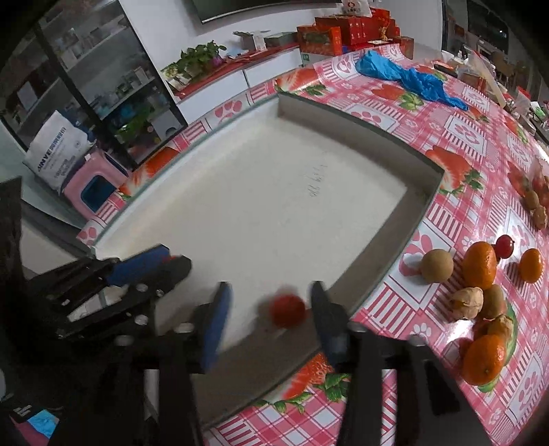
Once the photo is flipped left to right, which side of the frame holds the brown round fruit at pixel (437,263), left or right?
left
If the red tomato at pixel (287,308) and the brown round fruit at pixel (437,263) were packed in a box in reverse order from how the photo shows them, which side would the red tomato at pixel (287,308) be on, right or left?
right
